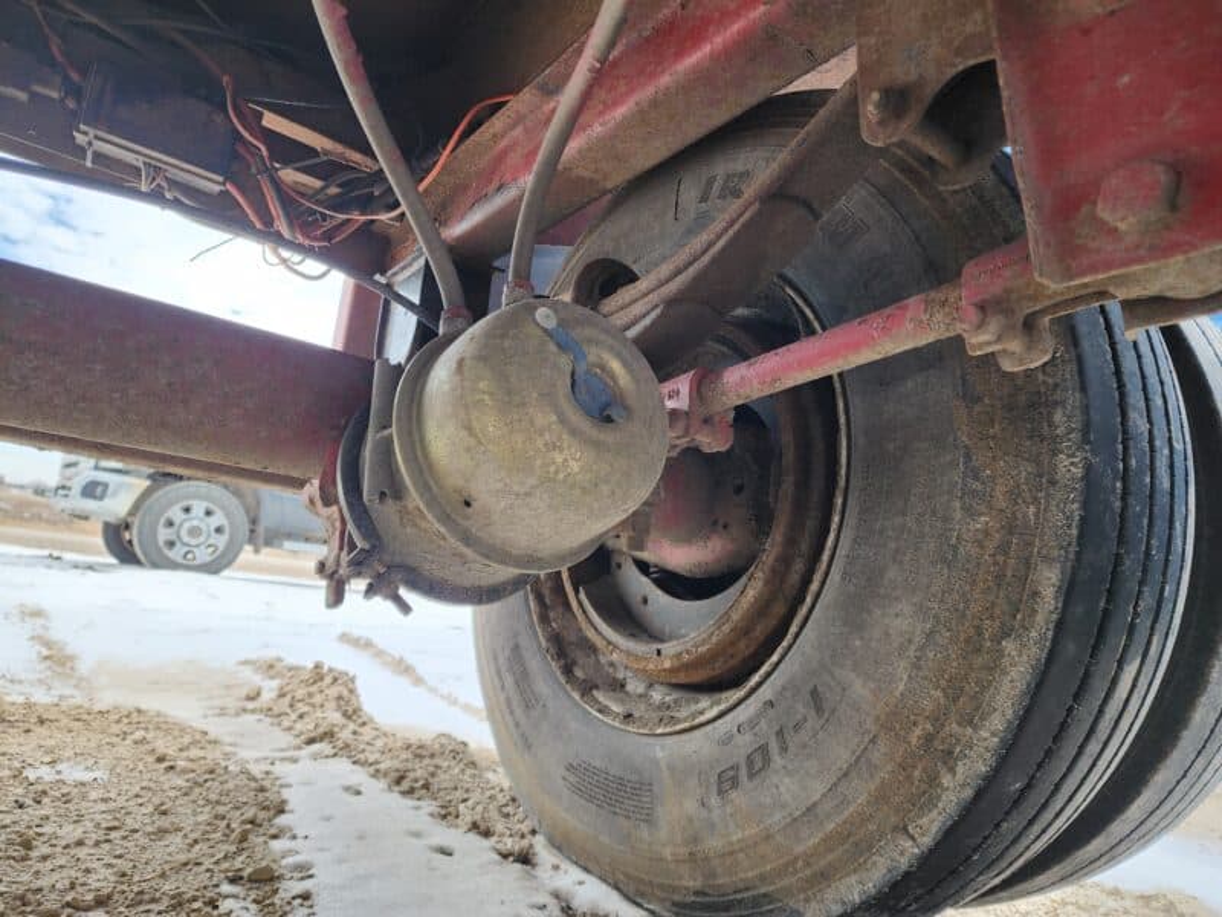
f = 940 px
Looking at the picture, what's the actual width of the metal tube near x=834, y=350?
Around 40 mm, I'd say.

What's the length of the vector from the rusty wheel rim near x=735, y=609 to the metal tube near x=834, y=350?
It comes to 419 mm.

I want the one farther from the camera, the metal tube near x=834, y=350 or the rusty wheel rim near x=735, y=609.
Looks like the rusty wheel rim.

